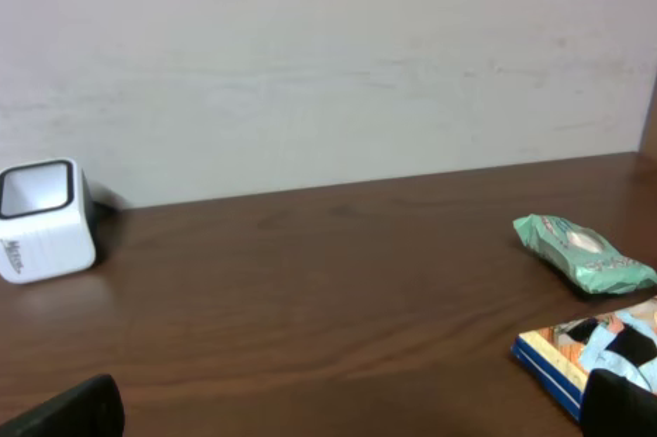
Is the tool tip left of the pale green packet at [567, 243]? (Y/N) Y
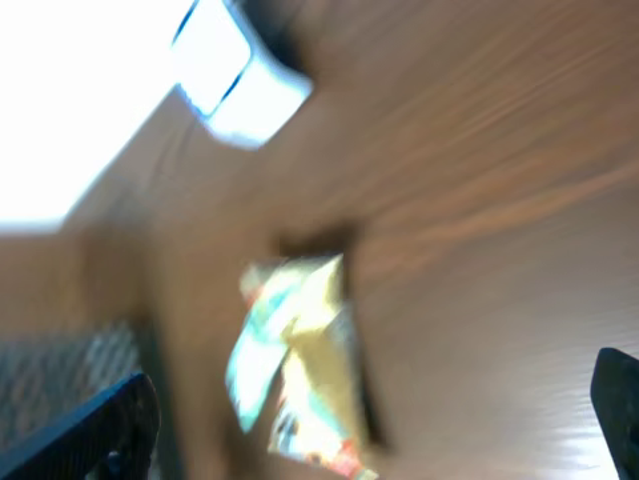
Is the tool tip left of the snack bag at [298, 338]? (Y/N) N
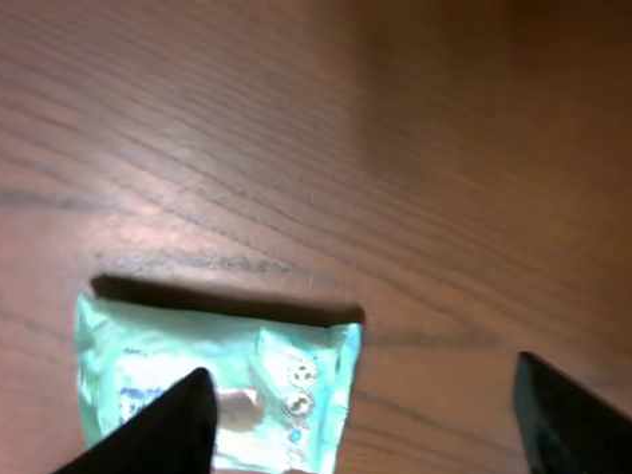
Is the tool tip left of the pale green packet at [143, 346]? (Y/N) N
